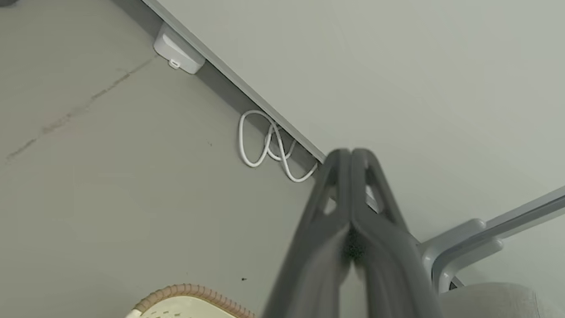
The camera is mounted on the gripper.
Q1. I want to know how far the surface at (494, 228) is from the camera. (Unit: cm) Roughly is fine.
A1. It's about 88 cm away.

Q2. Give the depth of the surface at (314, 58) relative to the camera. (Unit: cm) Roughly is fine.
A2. 73 cm or so.

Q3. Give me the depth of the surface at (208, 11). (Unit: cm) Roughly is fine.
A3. The surface at (208, 11) sits about 74 cm away.

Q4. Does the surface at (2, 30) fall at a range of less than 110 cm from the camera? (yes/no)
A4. yes

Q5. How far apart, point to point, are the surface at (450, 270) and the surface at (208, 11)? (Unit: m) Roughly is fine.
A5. Around 0.80 m, point to point.

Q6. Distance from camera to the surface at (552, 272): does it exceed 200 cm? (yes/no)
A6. no

